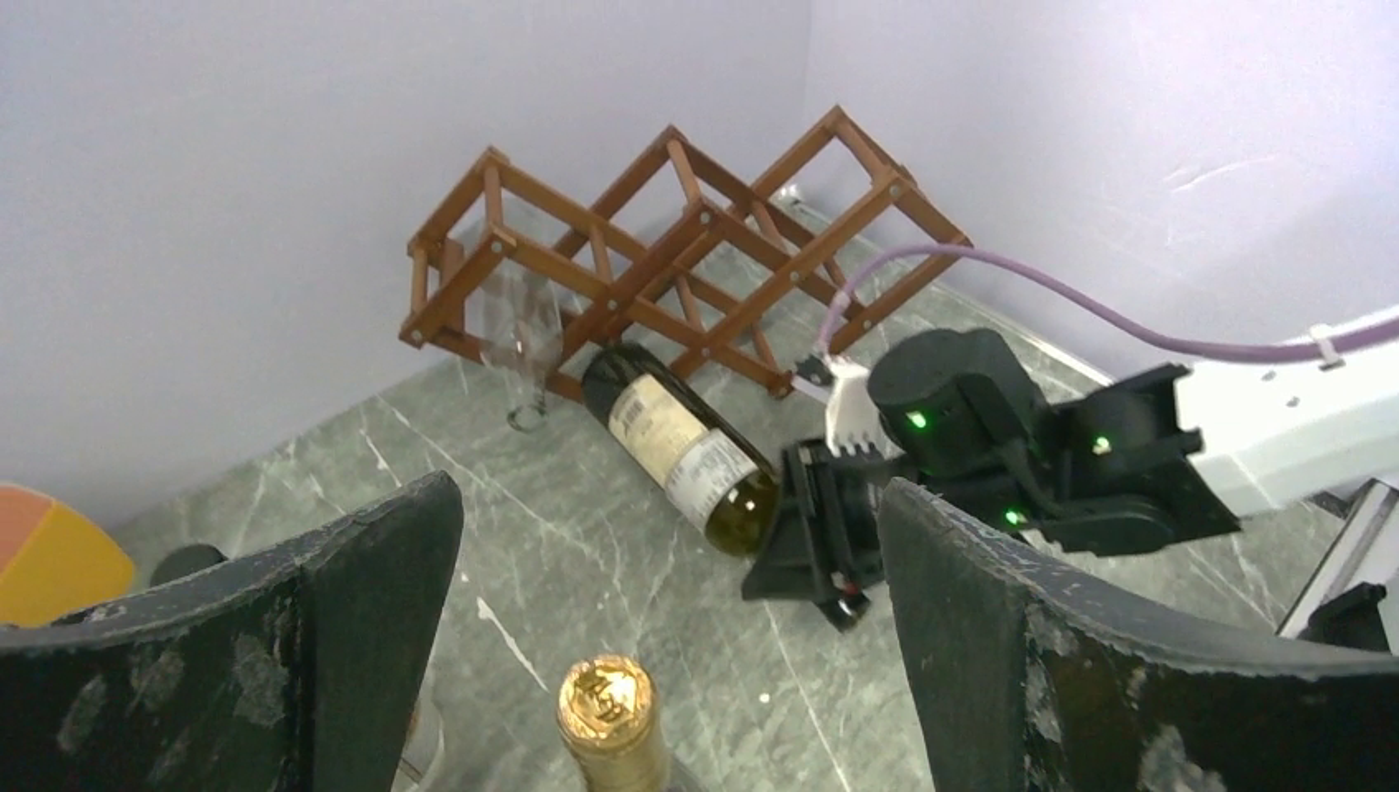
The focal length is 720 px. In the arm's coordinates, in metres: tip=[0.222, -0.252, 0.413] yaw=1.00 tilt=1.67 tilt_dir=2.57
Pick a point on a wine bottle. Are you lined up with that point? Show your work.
Wine bottle: at (706, 466)
Where the gripper would land if lowered straight down: below the image
Offset right in the image ≈ 0.011 m
Offset up in the image ≈ 0.234 m
Image right, in the arm's axes = (cos(yaw), sin(yaw)) = (cos(1.00), sin(1.00)) = (0.540, 0.841)
Image up, in the arm's axes = (-sin(yaw), cos(yaw)) = (-0.841, 0.540)
Move = offset right × image right + offset up × image up = 0.011 × (0.540, 0.841) + 0.234 × (-0.841, 0.540) = (-0.191, 0.136) m
Target = tip + move = (0.222, -0.252) + (-0.191, 0.136) = (0.031, -0.116) m
Length of the move = √((-0.191)² + 0.136²) = 0.234 m
Lined up (within 0.02 m)? 0.234 ≥ 0.02, so no
